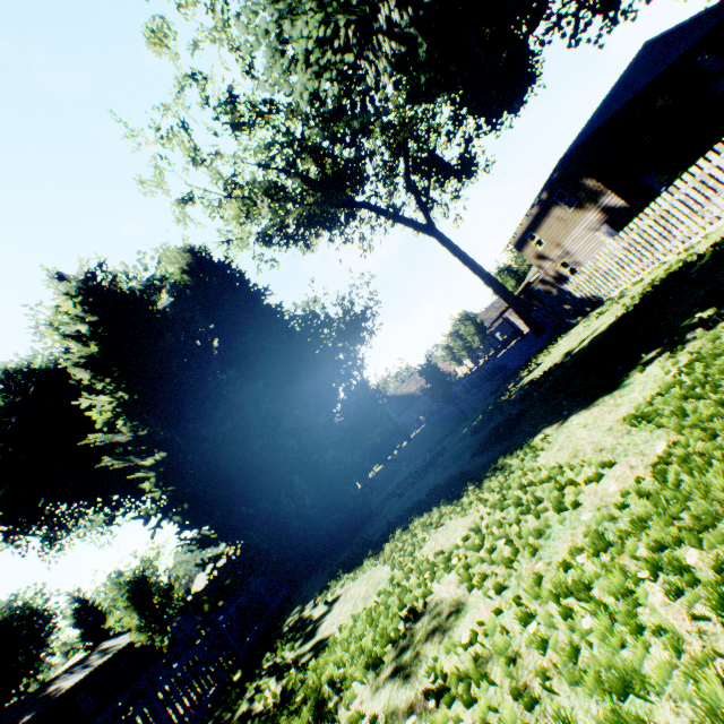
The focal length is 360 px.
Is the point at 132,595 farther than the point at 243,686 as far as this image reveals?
Yes

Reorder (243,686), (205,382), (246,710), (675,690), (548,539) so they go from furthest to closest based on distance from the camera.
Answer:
(205,382), (243,686), (246,710), (548,539), (675,690)

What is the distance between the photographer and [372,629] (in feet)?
13.2

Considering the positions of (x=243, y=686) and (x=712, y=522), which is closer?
(x=712, y=522)

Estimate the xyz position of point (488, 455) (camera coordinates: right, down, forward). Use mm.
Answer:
(2382, 1762, 6836)

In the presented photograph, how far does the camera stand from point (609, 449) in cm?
340

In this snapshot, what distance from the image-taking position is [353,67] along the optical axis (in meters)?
14.6

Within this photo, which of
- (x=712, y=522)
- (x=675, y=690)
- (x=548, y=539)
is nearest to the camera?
(x=675, y=690)

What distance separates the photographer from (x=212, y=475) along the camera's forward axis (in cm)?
1141

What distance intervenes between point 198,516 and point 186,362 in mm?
6014

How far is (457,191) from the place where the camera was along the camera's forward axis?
22.0 m

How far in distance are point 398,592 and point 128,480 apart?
101ft

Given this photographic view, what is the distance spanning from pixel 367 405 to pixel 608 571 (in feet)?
74.7

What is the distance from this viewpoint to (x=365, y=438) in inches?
1010

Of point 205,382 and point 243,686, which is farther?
point 205,382

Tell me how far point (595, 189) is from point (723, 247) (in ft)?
69.0

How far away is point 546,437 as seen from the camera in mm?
5074

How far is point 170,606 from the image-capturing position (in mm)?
26250

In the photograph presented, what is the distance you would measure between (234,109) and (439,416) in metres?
26.8

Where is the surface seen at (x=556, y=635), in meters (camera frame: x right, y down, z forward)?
(1.11, 1.57, 2.07)

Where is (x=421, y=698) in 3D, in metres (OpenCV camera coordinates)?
(0.41, 2.35, 2.52)

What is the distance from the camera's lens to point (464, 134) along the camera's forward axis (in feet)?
72.2

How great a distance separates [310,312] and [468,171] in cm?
2587
